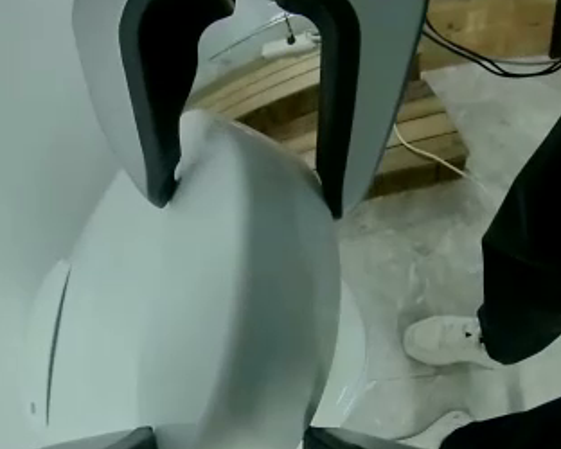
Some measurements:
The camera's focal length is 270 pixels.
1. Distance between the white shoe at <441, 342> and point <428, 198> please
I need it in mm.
Approx. 415 millimeters
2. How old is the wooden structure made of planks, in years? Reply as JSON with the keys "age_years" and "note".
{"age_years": null, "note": "The photo can't show how old the wooden structure is."}
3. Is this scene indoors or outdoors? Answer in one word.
Indoors
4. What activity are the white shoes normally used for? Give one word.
Walking
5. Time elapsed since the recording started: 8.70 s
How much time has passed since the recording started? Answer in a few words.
8.70 seconds
